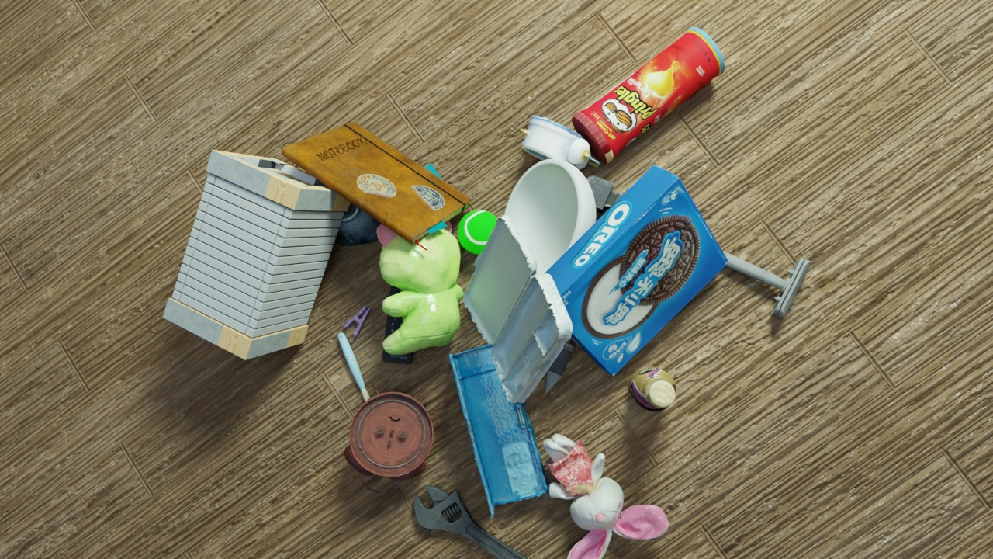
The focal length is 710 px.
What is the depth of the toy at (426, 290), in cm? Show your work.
Edges: (385, 227), (390, 354)
True size ~ 18.3 cm
Size in the image = sqrt((390 - 385)**2 + (354 - 227)**2) = 127 px
Distance = focal length * true size / size in the image = 710 * 18.3 / 127 = 102.3 cm
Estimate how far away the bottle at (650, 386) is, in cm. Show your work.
Edges: (630, 388), (675, 388)
True size ~ 6.2 cm
Size in the image = 675 - 630 = 45 px
Distance = focal length * true size / size in the image = 710 * 6.2 / 45 = 97.8 cm
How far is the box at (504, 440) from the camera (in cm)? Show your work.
Edges: (476, 347), (519, 501)
True size ~ 22.5 cm
Size in the image = sqrt((519 - 476)**2 + (501 - 347)**2) = 160 px
Distance = focal length * true size / size in the image = 710 * 22.5 / 160 = 99.8 cm
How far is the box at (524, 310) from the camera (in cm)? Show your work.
Edges: (502, 217), (523, 402)
True size ~ 24.3 cm
Size in the image = sqrt((523 - 502)**2 + (402 - 217)**2) = 186 px
Distance = focal length * true size / size in the image = 710 * 24.3 / 186 = 92.8 cm
